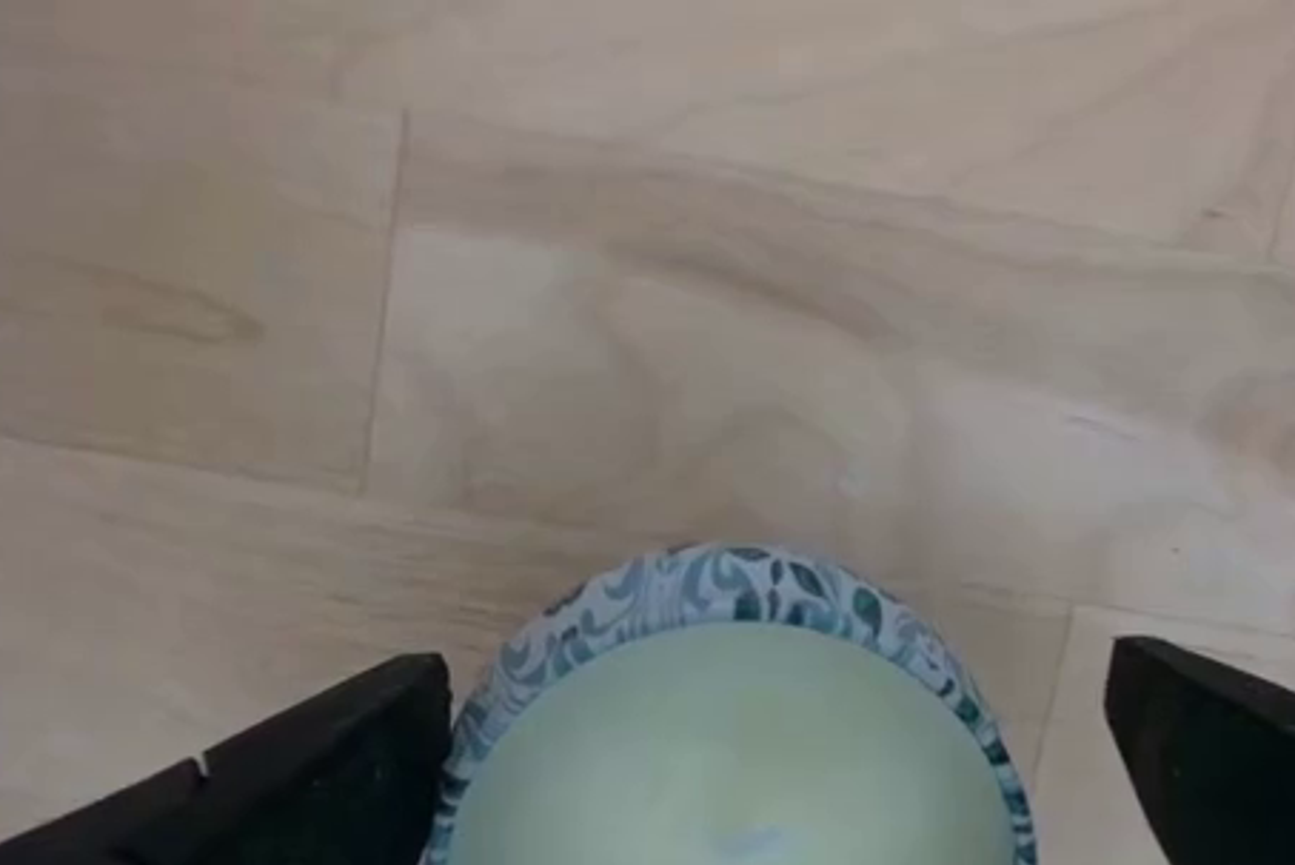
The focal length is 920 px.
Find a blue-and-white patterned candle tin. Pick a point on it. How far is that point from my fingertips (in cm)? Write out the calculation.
Where the fingertips would meet: at (783, 677), depth ≈ 10.9 cm
Blue-and-white patterned candle tin: at (728, 817), depth ≈ 9.9 cm
Ahead = object depth - fingertip depth = 9.9 - 10.9 = -1.0 cm
Right of the fingertips ≈ -0.7 cm
Down from the fingertips ≈ 1.3 cm
Straight-line distance = sqrt(ahead^2 + right^2 + down^2) = sqrt((-1.0)^2 + (-0.7)^2 + 1.3^2) = 1.8 cm
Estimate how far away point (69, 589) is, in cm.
11.9
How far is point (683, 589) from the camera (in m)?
0.090
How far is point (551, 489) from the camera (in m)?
0.118
